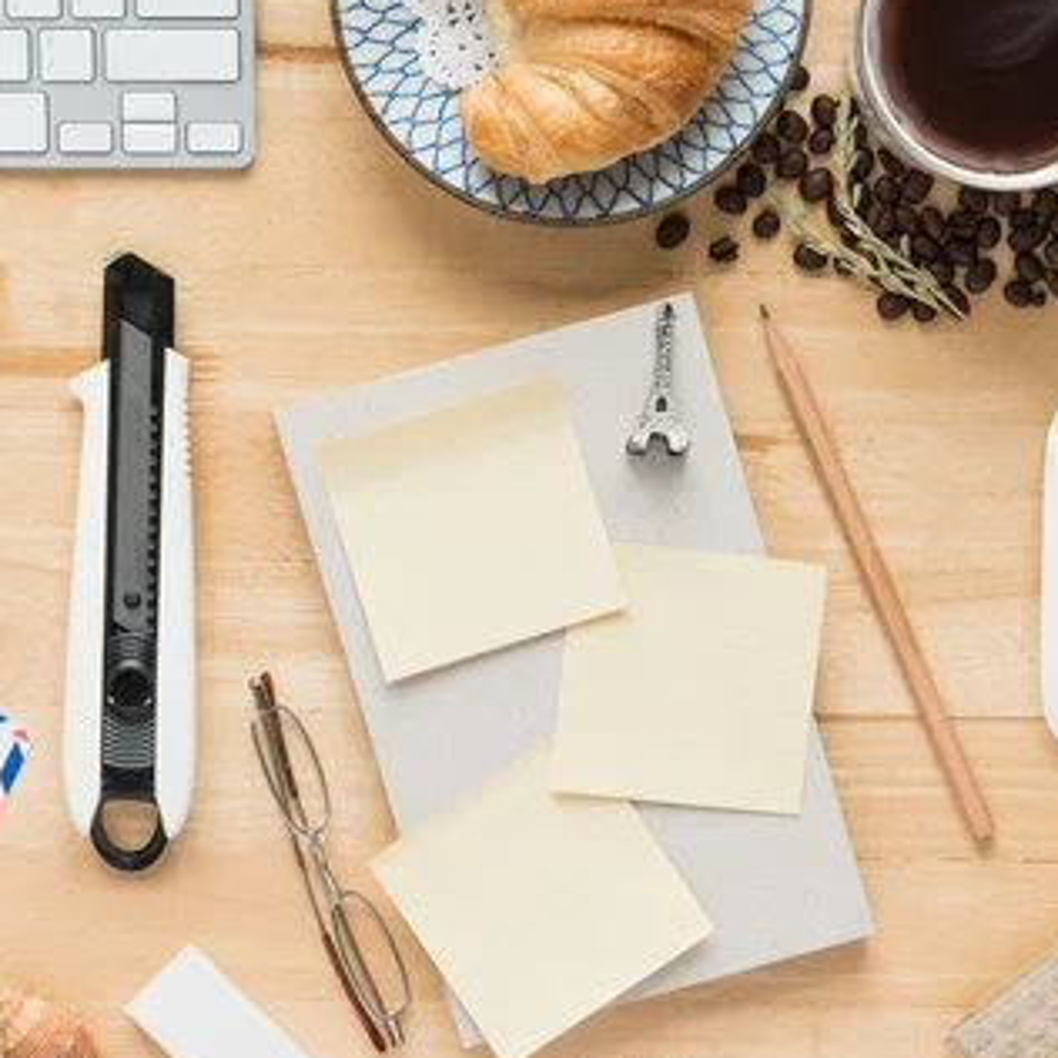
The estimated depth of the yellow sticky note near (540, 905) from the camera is ninety-four centimetres.
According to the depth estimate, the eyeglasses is ninety-five centimetres from the camera.
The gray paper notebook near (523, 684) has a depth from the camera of ninety-four centimetres.
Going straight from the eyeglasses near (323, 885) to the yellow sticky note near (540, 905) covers seven centimetres.
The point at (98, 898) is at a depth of ninety-five centimetres.
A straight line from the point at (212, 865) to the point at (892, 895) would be twenty-one centimetres long.
